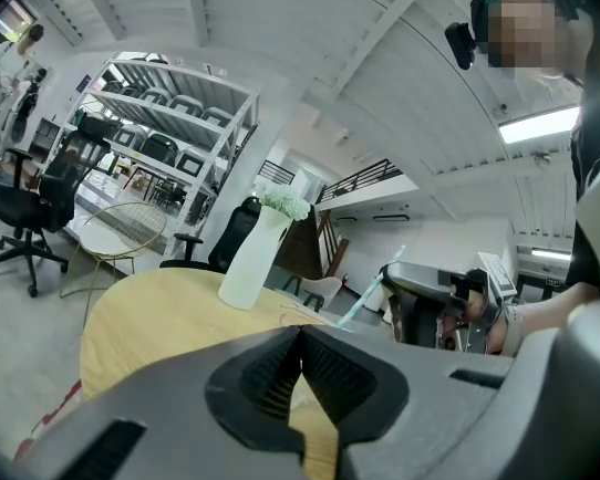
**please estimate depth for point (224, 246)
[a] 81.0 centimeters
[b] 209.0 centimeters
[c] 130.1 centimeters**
[c]

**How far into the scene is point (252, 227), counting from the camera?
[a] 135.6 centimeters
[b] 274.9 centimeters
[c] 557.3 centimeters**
[a]

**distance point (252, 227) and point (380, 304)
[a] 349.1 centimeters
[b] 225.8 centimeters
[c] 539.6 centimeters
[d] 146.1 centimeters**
[a]

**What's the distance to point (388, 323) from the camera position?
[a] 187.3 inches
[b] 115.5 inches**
[b]

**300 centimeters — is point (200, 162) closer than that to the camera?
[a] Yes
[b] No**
[a]

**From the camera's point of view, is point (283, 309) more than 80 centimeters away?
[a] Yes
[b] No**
[b]

